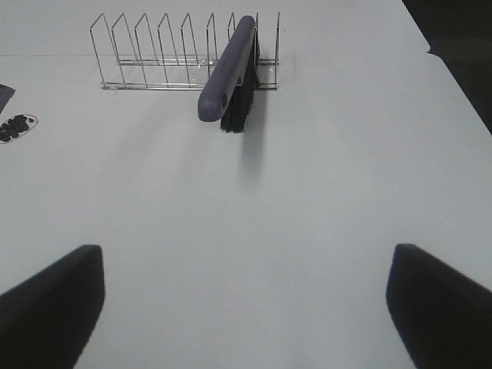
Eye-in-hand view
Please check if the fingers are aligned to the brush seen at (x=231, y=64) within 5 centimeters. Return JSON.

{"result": true}

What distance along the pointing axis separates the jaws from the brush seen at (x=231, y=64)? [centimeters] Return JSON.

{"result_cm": 38.7}

